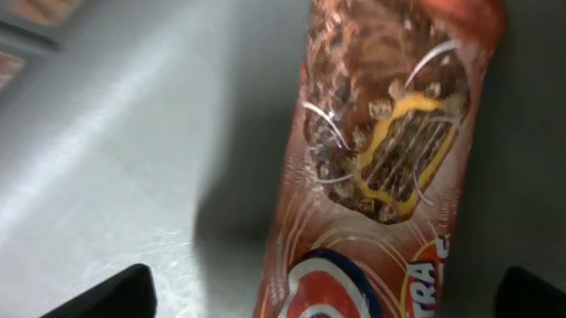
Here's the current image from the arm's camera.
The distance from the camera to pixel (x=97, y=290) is 8.3 centimetres.
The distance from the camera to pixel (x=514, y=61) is 9.7 centimetres.
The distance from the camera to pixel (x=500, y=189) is 10.1 centimetres.
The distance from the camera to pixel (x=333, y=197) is 8.9 centimetres.
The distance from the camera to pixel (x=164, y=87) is 11.1 centimetres.
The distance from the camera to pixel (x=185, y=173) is 11.4 centimetres.
